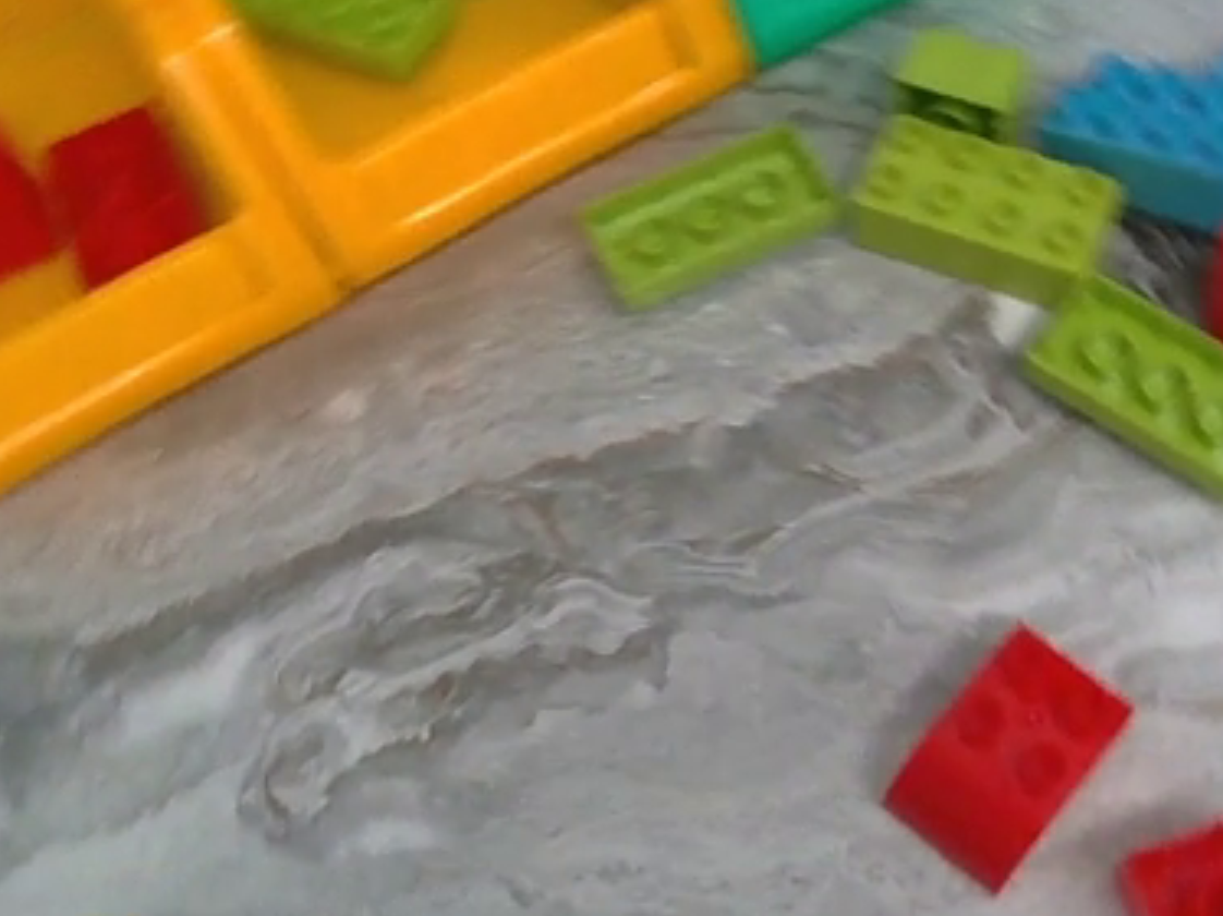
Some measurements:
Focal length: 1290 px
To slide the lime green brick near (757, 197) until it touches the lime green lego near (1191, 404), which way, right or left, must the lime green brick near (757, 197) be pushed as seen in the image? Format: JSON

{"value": "right"}

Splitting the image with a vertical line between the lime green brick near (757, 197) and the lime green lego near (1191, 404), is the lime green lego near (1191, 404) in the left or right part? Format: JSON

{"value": "right"}

